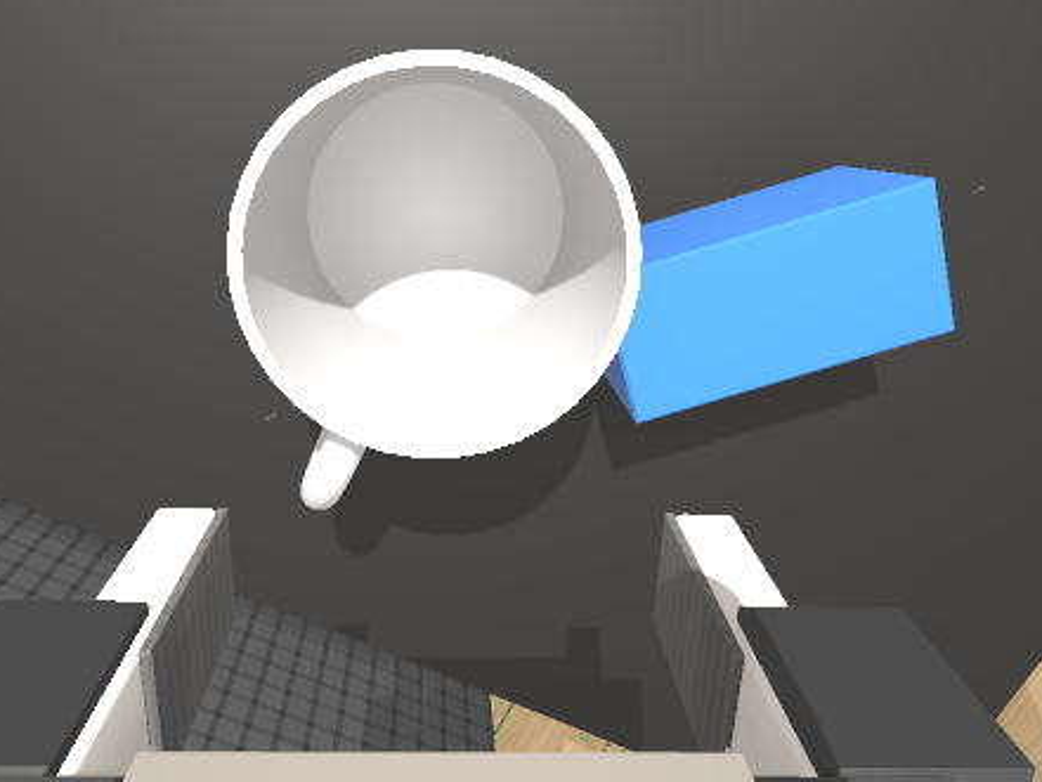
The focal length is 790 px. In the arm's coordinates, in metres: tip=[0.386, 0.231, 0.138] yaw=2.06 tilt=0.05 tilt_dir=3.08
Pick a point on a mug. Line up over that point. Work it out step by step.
Mug: pixel (431, 258)
Where the gripper would land: (440, 308)
Offset right in the image ≈ -0.003 m
Offset up in the image ≈ 0.018 m
Image right, in the arm's axes = (cos(yaw), sin(yaw)) = (cos(2.06), sin(2.06)) = (-0.470, 0.883)
Image up, in the arm's axes = (-sin(yaw), cos(yaw)) = (-0.883, -0.470)
Move = offset right · image right + offset up · image up = -0.003 · (-0.470, 0.883) + 0.018 · (-0.883, -0.470) = (-0.014, -0.011) m
Target = tip + move = (0.386, 0.231) + (-0.014, -0.011) = (0.372, 0.220) m
Length of the move = √((-0.014)² + (-0.011)²) = 0.018 m
Lined up before the move (within 0.02 m)? 0.018 < 0.02, so yes
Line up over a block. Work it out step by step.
Block: pixel (780, 287)
Where the gripper would land: (440, 308)
Offset right in the image ≈ 0.092 m
Offset up in the image ≈ 0.019 m
Image right, in the arm's axes = (cos(yaw), sin(yaw)) = (cos(2.06), sin(2.06)) = (-0.470, 0.883)
Image up, in the arm's axes = (-sin(yaw), cos(yaw)) = (-0.883, -0.470)
Move = offset right · image right + offset up · image up = 0.092 · (-0.470, 0.883) + 0.019 · (-0.883, -0.470) = (-0.060, 0.072) m
Target = tip + move = (0.386, 0.231) + (-0.060, 0.072) = (0.326, 0.303) m
Length of the move = √((-0.060)² + 0.072²) = 0.094 m
Lined up before the move (within 0.02 m)? 0.094 ≥ 0.02, so no
